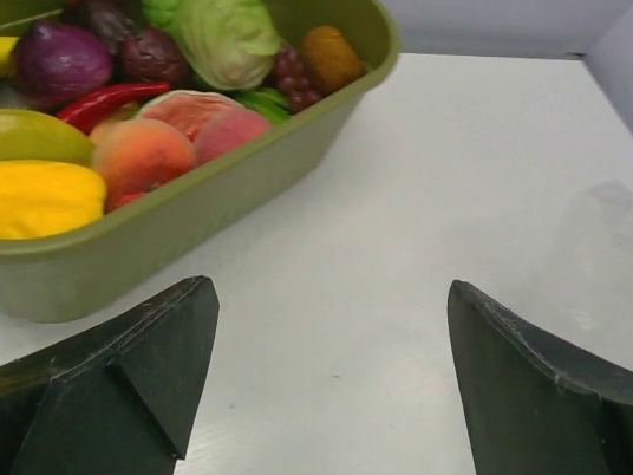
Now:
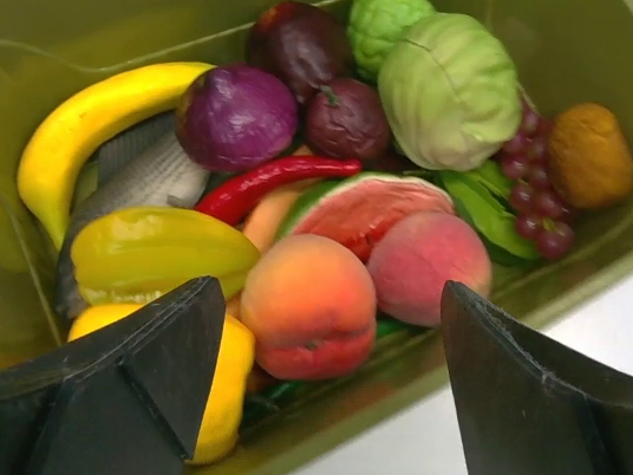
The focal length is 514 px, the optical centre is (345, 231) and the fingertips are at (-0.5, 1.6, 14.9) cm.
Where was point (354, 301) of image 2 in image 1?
[178, 146]
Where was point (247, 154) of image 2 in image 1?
[75, 80]
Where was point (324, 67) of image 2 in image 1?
[127, 26]
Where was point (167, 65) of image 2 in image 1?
out of view
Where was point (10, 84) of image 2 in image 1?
out of view
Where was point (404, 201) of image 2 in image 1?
[209, 112]
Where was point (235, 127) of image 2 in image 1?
[62, 59]
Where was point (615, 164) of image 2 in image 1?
[344, 54]
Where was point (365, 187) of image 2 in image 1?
[176, 99]
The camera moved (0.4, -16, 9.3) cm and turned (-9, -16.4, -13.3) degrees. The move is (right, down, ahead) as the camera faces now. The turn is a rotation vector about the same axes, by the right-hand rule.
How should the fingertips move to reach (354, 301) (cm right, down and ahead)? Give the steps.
Same point in image 1: (178, 146)
Lens distortion: small
Corrected for the turn = (178, 146) rotated by (9, 16.4, 13.3) degrees = (359, 46)
Parallax in y = 46 - 301 = -255 px
Pixels from centre = 46 - 231 = -185 px
Depth = (focal length × move down - pixels from centre × move ahead) / parallax = (514 × (-16) - (-185) × 9.3) / (-255) = (-8224 - (-1720.5)) / (-255) = -6503.5 / (-255) = 25.5 cm
Right of the camera = (x - centre x) × depth / focal length = (354 - 345) × 25.5 / 514 = 0.4 cm
Down from the camera = (y - centre y) × depth / focal length = (301 - 231) × 25.5 / 514 = 3.5 cm
From the fingertips = (right, down, depth) - fingertips = (0.4, 3.5, 25.5) - (-0.5, 1.6, 14.9) = (0.9, 1.9, 10.6) cm
Would closing now pinch that exact spot? no
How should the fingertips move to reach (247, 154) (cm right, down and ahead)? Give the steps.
Same point in image 1: (75, 80)
Lens distortion: small
Corrected for the turn = (75, 80) rotated by (9, 16.4, 13.3) degrees = (278, -35)
Parallax in y = -35 - 154 = -189 px
Pixels from centre = -35 - 231 = -266 px
Depth = (focal length × move down - pixels from centre × move ahead) / parallax = (514 × (-16) - (-266) × 9.3) / (-189) = (-8224 - (-2473.8)) / (-189) = -5750.2 / (-189) = 30.4 cm
Right of the camera = (x - centre x) × depth / focal length = (247 - 345) × 30.4 / 514 = -5.8 cm
Down from the camera = (y - centre y) × depth / focal length = (154 - 231) × 30.4 / 514 = -4.6 cm
From the fingertips = (right, down, depth) - fingertips = (-5.8, -4.6, 30.4) - (-0.5, 1.6, 14.9) = (-5.3, -6.2, 15.5) cm
Would closing now pinch that exact spot? no
